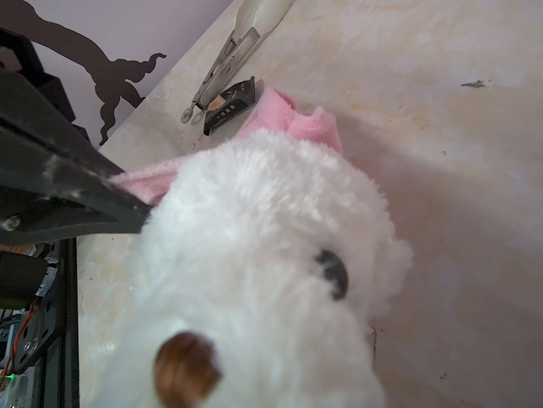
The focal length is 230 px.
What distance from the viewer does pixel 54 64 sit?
0.450 m

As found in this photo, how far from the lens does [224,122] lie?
30.5 centimetres

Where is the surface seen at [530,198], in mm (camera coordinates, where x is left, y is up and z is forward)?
(-142, 3, 122)

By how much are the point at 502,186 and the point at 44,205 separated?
250 mm

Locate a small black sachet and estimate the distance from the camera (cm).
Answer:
(230, 106), 28.3 cm

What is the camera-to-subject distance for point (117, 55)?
1.622 feet

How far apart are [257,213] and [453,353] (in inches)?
4.98

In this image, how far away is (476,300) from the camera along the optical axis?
4.63 inches

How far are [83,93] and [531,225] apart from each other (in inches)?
27.74

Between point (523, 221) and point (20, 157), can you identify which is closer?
point (20, 157)

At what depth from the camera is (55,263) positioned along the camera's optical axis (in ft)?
1.081

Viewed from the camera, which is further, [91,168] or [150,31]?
[150,31]

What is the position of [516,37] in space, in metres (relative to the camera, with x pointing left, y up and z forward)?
(-0.183, 0.116, 0.161)

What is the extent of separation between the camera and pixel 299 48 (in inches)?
11.49

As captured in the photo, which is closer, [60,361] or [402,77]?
[402,77]

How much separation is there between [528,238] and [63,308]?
0.436 metres

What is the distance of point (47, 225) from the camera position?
0.113 metres

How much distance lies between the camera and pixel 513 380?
0.102m
